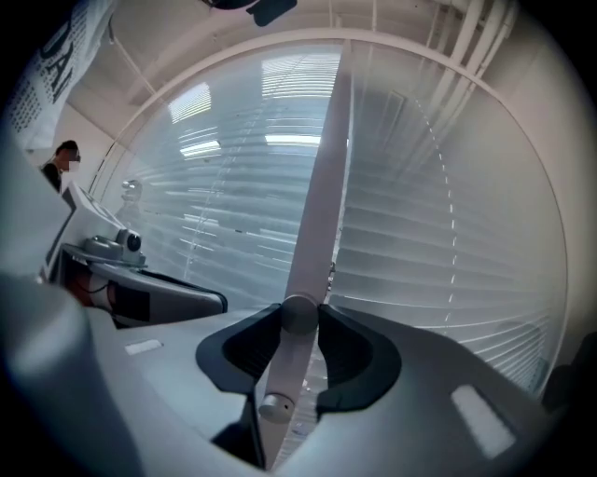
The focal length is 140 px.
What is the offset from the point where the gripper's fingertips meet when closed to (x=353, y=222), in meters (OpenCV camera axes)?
(0.064, -0.068, 0.038)

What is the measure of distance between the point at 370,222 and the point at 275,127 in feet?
0.703

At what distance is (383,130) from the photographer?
0.544ft

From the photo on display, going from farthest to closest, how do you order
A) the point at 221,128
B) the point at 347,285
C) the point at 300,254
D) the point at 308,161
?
the point at 221,128, the point at 308,161, the point at 347,285, the point at 300,254

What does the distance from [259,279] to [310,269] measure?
3.06 inches

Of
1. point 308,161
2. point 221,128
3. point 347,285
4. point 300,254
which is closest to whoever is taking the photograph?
point 300,254

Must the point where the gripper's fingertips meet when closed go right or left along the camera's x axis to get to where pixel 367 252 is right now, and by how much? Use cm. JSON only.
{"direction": "right", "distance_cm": 7.7}

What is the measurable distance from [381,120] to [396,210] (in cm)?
16.3

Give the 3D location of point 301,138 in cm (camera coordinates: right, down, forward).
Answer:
(0.4, -15.0, 18.9)

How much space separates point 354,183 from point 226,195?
17.2cm

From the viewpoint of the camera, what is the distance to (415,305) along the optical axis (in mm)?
116

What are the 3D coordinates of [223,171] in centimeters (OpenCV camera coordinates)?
(-12.0, -10.3, 19.6)

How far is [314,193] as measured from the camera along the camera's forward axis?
0.107m

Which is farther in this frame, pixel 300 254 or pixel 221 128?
pixel 221 128

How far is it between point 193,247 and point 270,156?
0.569 ft

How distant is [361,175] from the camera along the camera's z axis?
15.4 centimetres

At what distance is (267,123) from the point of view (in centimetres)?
20.6

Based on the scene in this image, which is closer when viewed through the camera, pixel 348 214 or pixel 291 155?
pixel 348 214

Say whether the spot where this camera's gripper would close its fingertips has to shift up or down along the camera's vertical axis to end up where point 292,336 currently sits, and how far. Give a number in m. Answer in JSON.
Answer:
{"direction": "down", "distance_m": 0.024}

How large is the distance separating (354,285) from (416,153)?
0.210 meters

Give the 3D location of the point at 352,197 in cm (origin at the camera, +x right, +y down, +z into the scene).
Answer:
(6.0, -4.5, 15.0)

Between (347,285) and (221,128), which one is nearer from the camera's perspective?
(347,285)

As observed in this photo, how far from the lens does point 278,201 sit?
0.170 meters

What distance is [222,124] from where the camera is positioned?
0.225 m

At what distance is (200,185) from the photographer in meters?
0.196

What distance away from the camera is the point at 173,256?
6.91 inches

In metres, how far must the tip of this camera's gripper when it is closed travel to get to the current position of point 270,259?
0.062
